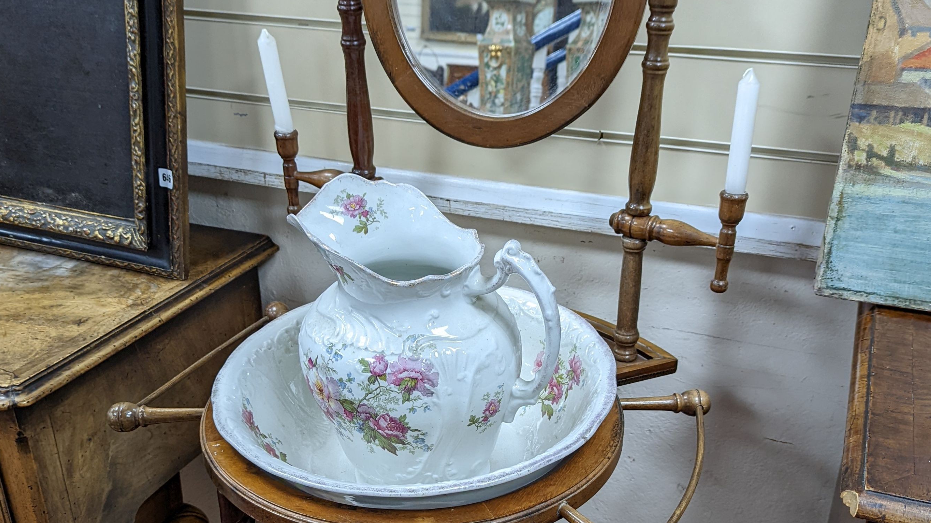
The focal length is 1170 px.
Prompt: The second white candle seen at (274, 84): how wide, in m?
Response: 0.02 meters

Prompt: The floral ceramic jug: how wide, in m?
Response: 0.25 meters

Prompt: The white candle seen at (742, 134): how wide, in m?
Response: 0.02 meters

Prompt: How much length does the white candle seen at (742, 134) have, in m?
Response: 0.13 meters

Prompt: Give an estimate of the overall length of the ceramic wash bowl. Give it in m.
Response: 0.42 meters

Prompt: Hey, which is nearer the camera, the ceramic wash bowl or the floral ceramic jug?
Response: the floral ceramic jug

